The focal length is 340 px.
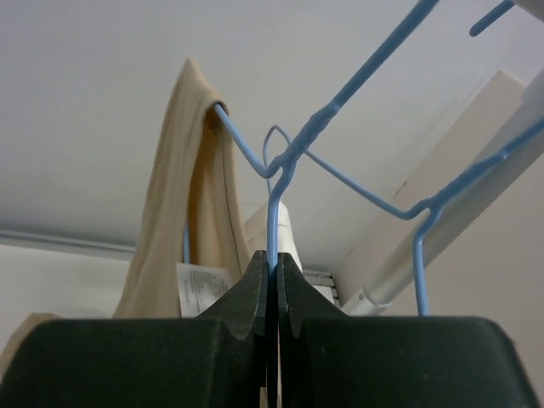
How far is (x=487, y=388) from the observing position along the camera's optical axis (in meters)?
0.029

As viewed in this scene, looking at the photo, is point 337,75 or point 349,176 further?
point 349,176

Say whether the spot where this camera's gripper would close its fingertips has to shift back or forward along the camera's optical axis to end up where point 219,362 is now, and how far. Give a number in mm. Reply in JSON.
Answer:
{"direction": "back", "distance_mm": 115}

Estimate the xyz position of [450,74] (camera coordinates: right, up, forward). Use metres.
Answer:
(0.276, 0.215, 0.532)

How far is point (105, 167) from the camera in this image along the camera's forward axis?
21.61 inches

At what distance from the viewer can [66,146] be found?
0.512 metres

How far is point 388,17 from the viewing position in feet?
1.504

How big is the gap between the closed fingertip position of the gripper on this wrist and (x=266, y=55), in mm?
401

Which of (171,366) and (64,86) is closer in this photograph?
(171,366)

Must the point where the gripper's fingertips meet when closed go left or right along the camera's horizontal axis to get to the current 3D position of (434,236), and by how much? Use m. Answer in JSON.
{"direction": "right", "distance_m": 0.087}

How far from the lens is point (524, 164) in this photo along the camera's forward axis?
14.5 cm

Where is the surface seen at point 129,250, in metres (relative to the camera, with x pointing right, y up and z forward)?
(-0.293, -0.083, 0.657)

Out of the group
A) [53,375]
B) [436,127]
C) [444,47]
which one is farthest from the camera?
[436,127]

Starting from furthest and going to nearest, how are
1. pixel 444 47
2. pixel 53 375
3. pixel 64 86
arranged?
pixel 444 47 → pixel 64 86 → pixel 53 375

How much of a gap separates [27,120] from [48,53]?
0.109m

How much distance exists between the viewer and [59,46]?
0.420 meters

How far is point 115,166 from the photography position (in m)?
0.549

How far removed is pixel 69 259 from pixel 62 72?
325mm

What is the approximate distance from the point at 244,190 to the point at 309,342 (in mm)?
604

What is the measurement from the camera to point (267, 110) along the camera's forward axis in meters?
0.528

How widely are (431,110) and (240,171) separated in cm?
34.9

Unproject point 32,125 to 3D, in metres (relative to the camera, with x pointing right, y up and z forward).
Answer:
(-0.357, 0.121, 0.481)

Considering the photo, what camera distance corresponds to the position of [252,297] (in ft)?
0.297

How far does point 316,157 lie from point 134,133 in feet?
0.976

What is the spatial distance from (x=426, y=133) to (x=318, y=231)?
29.6 centimetres

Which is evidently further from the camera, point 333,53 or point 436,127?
point 436,127

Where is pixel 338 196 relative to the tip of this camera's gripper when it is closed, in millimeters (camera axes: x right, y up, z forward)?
(126, 45, 532)
